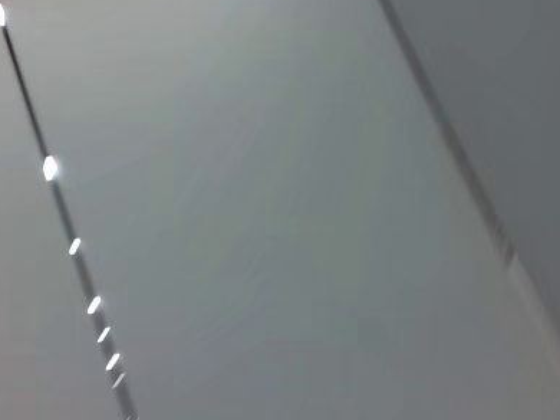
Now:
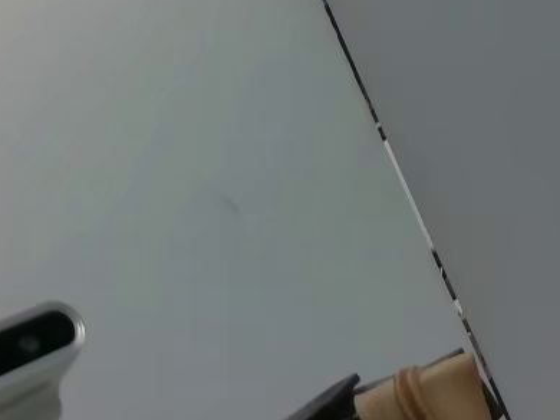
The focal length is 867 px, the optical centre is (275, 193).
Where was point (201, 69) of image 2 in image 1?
[340, 211]
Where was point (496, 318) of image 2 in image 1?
out of view
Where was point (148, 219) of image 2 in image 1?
[289, 351]
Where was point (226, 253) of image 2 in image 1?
[363, 387]
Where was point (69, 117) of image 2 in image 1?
[219, 254]
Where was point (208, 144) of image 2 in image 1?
[346, 281]
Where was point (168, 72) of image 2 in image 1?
[309, 213]
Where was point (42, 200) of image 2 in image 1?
[193, 331]
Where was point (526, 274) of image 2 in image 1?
out of view
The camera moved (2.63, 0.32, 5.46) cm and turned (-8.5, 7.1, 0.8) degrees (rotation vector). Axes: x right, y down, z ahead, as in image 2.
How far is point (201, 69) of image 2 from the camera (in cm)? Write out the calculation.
Same point in image 1: (340, 211)
Lens distortion: small
Corrected for the turn = (340, 211) rotated by (8.5, -7.1, -0.8) degrees = (232, 82)
Parallax in x = 232 - 201 = 31 px
Pixels from centre = 232 - 275 = -43 px
Depth = (focal length · move right - pixels from centre · move ahead) / parallax = (867 · 2.63 - (-43) · 5.46) / 31 = (2280.21 - (-234.78)) / 31 = 2514.99 / 31 = 81.1 cm
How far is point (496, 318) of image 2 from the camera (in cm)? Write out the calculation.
Same point in image 1: out of view, so can't triangulate
Depth by eye ≈ 77.7 cm
